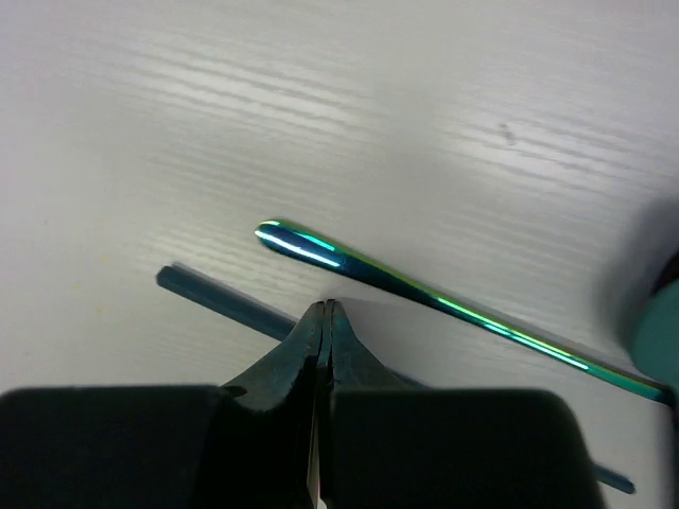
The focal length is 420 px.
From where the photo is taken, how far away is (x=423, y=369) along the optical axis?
0.497 feet

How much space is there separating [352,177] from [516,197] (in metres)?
0.053

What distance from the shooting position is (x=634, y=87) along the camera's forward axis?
12.0cm

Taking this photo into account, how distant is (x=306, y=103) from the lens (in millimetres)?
136

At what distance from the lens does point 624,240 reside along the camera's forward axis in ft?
0.427

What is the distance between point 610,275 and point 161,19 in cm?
16.8

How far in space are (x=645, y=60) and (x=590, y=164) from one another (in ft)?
0.101

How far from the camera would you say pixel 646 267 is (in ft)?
0.430

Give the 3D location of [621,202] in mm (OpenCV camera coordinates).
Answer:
(86, -17, 128)

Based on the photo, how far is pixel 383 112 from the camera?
5.22 inches

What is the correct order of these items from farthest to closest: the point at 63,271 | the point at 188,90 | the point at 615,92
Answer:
the point at 63,271, the point at 188,90, the point at 615,92

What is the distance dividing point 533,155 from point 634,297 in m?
0.057

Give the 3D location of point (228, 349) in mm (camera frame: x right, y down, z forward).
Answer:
(-44, 36, 163)

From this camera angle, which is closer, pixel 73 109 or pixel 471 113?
pixel 471 113

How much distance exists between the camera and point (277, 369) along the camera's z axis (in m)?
0.088

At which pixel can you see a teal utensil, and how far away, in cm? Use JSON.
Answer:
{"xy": [435, 302], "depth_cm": 14.3}

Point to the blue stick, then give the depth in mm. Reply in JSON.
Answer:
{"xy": [213, 298], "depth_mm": 155}

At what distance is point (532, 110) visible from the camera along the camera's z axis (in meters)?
0.126

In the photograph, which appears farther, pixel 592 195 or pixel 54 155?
pixel 54 155
